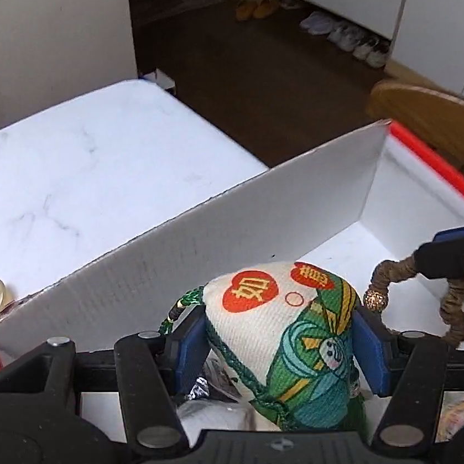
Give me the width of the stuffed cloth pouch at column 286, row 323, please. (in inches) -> About 2.1 in, judging by the image.
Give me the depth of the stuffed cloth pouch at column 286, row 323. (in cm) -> Maybe 12.8 cm.
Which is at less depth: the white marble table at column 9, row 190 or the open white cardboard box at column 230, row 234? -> The open white cardboard box sits closer.
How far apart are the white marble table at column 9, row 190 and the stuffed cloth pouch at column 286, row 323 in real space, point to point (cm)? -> 34.7 cm or so.
